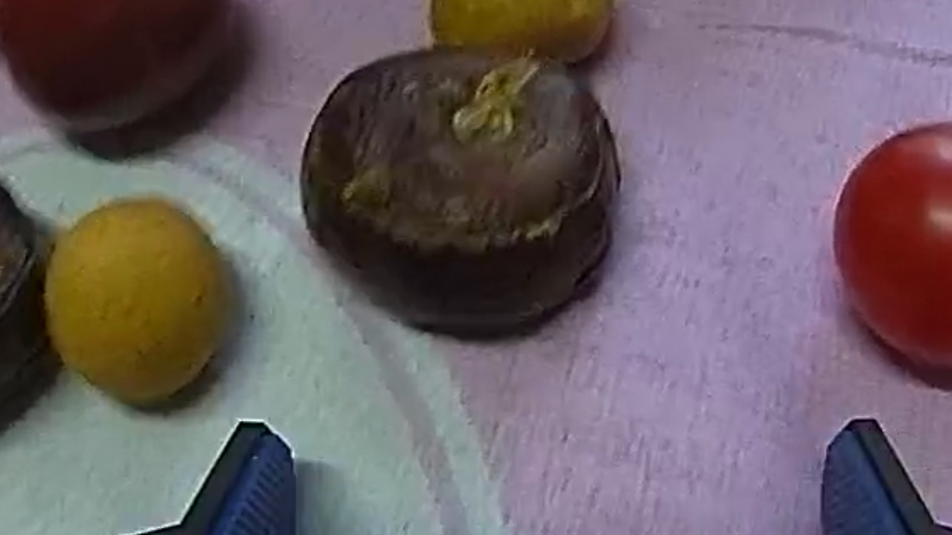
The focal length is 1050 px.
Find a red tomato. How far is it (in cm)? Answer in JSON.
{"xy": [944, 247], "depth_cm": 11.8}
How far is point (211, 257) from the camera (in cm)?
12.9
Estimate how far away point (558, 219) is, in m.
0.127
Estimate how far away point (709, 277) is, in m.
0.141
